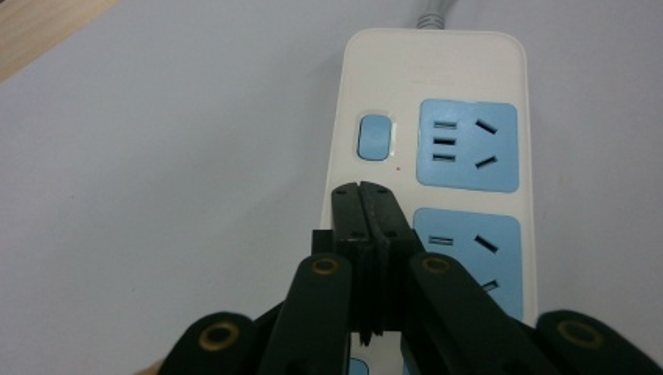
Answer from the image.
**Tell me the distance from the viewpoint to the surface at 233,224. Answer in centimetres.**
15.3

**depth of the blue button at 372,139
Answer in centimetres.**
12.7

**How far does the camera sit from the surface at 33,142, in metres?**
0.178

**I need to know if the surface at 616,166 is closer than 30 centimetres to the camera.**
Yes.

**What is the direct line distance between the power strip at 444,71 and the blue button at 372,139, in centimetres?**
4.1

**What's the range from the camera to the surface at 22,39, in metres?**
0.219

